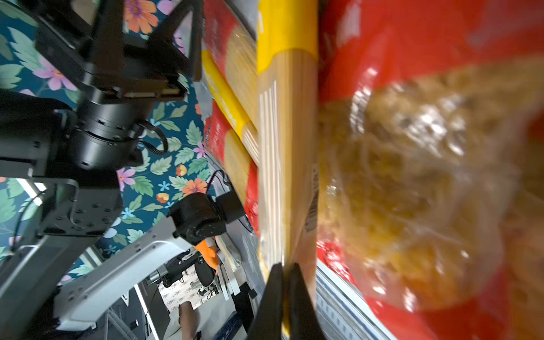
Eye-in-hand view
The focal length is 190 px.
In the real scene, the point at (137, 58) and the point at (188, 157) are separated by 20 inches, point to point.
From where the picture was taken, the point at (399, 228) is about 4 inches away.
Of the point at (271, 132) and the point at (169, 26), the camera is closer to the point at (271, 132).
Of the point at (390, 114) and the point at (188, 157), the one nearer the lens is the point at (390, 114).
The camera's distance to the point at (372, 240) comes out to 4 inches.
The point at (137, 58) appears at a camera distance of 8 inches.
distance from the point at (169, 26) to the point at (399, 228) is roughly 11 inches
